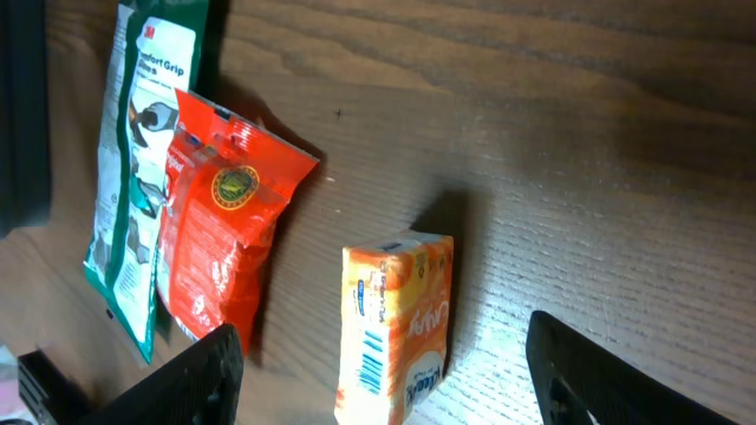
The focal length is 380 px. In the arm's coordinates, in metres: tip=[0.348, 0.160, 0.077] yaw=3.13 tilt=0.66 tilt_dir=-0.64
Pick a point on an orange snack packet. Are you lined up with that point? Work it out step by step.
Orange snack packet: at (397, 267)
Where the gripper would land if lowered vertically: (482, 280)
Gap right in the image ~ -0.015 m
Gap up in the image ~ 0.013 m
Image right, in the arm's axes = (cos(yaw), sin(yaw)) = (cos(3.13), sin(3.13)) = (-1.000, 0.012)
Image up, in the arm's axes = (-sin(yaw), cos(yaw)) = (-0.012, -1.000)
Move = gap right * image right + gap up * image up = -0.015 * (-1.000, 0.012) + 0.013 * (-0.012, -1.000) = (0.015, -0.013) m
Target = tip + move = (0.348, 0.160) + (0.015, -0.013) = (0.363, 0.147) m
Length of the move = sqrt(0.015**2 + (-0.013)**2) = 0.01985 m
Lined up (within 0.02 m)? 0.01985 < 0.02, so yes
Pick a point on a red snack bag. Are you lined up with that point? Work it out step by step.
Red snack bag: at (238, 170)
Where the gripper would land if lowered vertically: (482, 280)
Gap right in the image ~ -0.135 m
Gap up in the image ~ 0.050 m
Image right, in the arm's axes = (cos(yaw), sin(yaw)) = (cos(3.13), sin(3.13)) = (-1.000, 0.012)
Image up, in the arm's axes = (-sin(yaw), cos(yaw)) = (-0.012, -1.000)
Move = gap right * image right + gap up * image up = -0.135 * (-1.000, 0.012) + 0.050 * (-0.012, -1.000) = (0.134, -0.052) m
Target = tip + move = (0.348, 0.160) + (0.134, -0.052) = (0.482, 0.108) m
Length of the move = sqrt(0.134**2 + (-0.052)**2) = 0.144 m
Lined up (within 0.02 m)? 0.144 >= 0.02, so no
